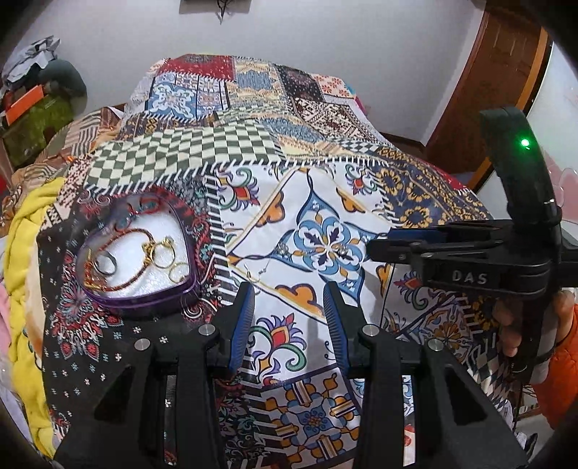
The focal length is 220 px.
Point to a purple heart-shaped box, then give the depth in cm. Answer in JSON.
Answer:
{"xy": [187, 285], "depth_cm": 12.9}

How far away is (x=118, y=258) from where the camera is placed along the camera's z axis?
0.423 feet

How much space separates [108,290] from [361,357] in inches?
6.02

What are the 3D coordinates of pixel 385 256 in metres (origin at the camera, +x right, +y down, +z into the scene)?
(0.074, 0.018, 0.161)

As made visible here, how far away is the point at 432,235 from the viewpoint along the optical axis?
0.537ft

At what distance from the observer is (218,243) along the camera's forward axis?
7.17 inches

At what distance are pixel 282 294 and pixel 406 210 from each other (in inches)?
7.62

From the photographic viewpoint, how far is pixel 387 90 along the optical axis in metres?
1.422

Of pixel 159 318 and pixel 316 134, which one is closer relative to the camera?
pixel 159 318

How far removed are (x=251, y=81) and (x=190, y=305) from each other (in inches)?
25.85

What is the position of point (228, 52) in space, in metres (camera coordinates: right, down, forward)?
(-0.377, -1.102, 0.986)

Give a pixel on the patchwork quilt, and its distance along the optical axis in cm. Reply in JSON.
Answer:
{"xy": [361, 202], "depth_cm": 24.8}

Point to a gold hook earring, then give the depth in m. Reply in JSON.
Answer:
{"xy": [261, 272], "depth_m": 0.174}

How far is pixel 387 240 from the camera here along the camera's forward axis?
16.0 cm

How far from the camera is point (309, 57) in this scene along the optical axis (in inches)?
44.47

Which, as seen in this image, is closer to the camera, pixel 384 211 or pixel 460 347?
pixel 460 347

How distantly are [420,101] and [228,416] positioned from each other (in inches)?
91.17

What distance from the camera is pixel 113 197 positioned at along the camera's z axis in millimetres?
178

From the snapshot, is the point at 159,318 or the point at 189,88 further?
the point at 189,88

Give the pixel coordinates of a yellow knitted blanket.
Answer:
(25,260)

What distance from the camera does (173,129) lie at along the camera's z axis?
26.5cm

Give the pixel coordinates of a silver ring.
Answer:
[104,265]
